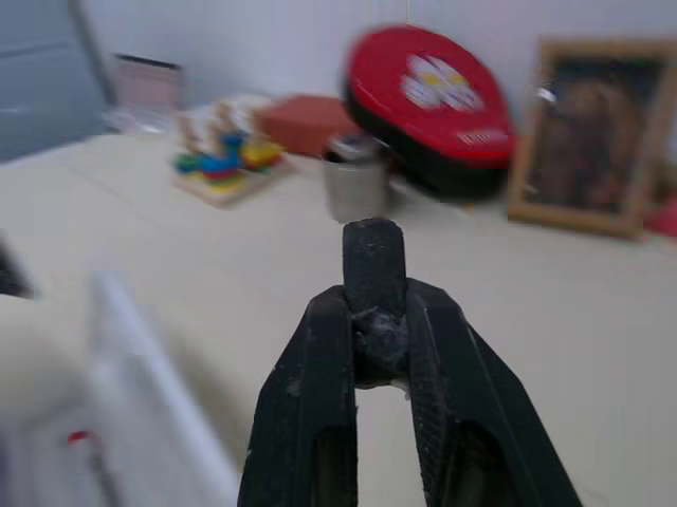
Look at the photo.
Is the point at (561, 149) out past 20 centimeters from the camera?
yes
How far is the point at (347, 356) from where the picture was taken (cm)? No need to be exact. Digits only.
7
how far away is the point at (648, 108) from the camera in this shot
I need it in cm. No need to be exact. Digits only.
38
Find how much deeper the point at (402, 64) is than the point at (579, 121) in this image. I need it in cm. No need to be exact. Digits only.
8
From the camera, how far is the point at (219, 476) (cm)? No need to be exact. Digits only.
15
What is the distance between the point at (219, 476) and the point at (347, 356), measured point to point (cm)? No need to be exact. Digits only.
11
depth from camera for the point at (432, 362)
I need it in cm. No need to be exact. Digits only.
7
